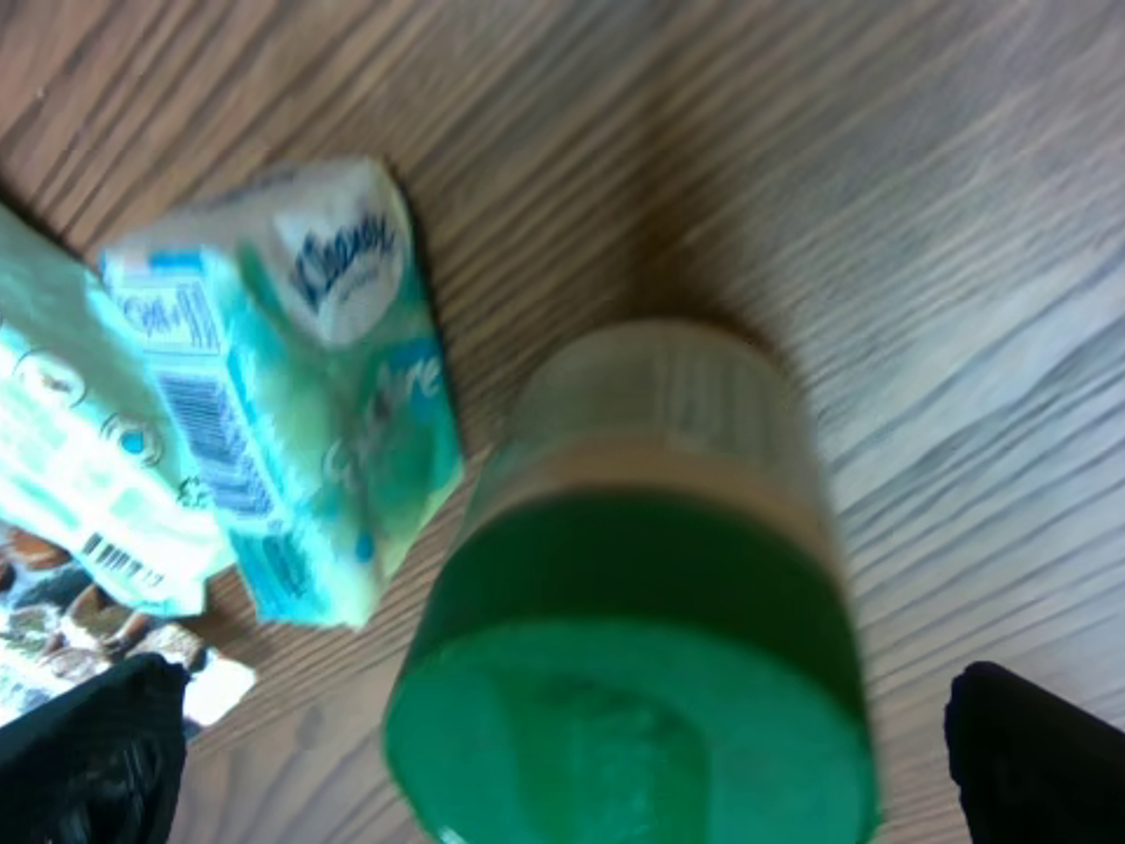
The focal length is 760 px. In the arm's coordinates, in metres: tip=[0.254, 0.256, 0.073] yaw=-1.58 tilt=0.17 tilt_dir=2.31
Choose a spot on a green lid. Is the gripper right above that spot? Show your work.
Green lid: pixel (626, 704)
Where the gripper would land: (584, 696)
Error right in the picture ≈ 0.006 m
Error up in the picture ≈ 0.006 m
Picture right, in the arm's axes = (cos(yaw), sin(yaw)) = (cos(-1.58), sin(-1.58)) = (-0.009, -1.000)
Picture up, in the arm's axes = (-sin(yaw), cos(yaw)) = (1.000, -0.009)
Move = error right · picture right + error up · picture up = 0.006 · (-0.009, -1.000) + 0.006 · (1.000, -0.009) = (0.006, -0.006) m
New position = tip + move = (0.254, 0.256) + (0.006, -0.006) = (0.260, 0.250) m
Length of the move = √(0.006² + (-0.006)²) = 0.008 m
Lined up (within 0.02 m)? 0.008 < 0.02, so yes
